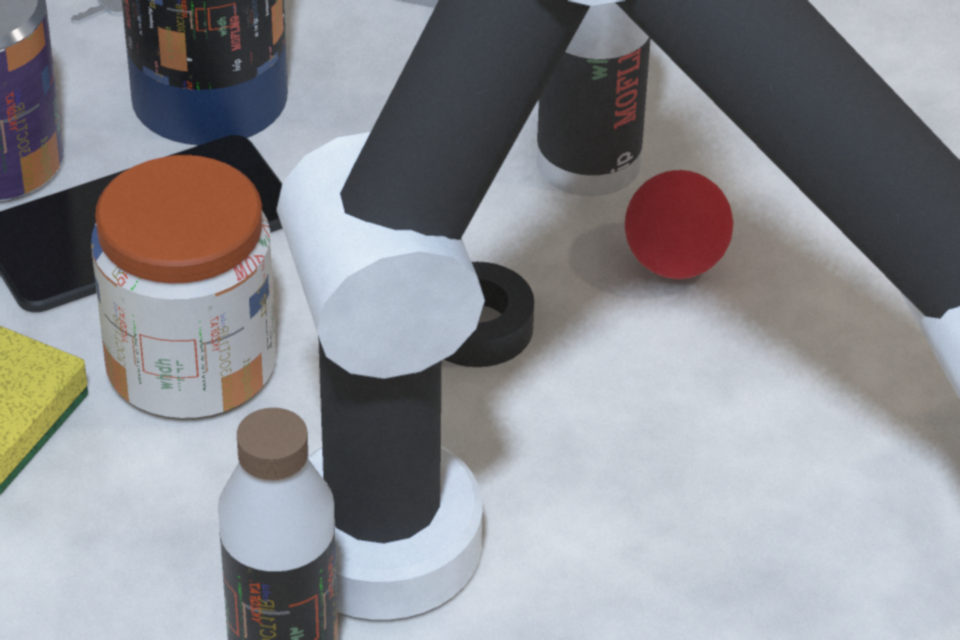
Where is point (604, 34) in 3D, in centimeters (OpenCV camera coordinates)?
(6.4, -14.7, 141.0)

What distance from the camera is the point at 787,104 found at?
42.52 inches

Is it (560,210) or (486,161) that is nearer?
(486,161)

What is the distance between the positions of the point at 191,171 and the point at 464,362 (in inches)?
6.77

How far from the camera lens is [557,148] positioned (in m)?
1.473

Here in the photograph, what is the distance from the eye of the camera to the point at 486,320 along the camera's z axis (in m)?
1.418

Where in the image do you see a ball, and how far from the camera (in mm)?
(678, 224), 1403 mm

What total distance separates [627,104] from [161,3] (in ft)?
0.826

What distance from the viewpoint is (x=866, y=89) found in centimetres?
109.0

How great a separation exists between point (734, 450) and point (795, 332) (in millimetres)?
91

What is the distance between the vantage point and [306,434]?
1.155 m

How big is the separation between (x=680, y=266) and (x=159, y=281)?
0.919 ft

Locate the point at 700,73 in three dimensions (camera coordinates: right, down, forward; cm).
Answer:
(8.7, -9.7, 108.1)

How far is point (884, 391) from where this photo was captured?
1386 millimetres

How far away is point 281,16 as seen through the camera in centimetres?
149.3

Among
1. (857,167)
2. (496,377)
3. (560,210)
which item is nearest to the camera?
(857,167)

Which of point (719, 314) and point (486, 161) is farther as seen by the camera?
point (719, 314)

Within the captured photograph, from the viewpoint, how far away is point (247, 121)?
1.510 metres
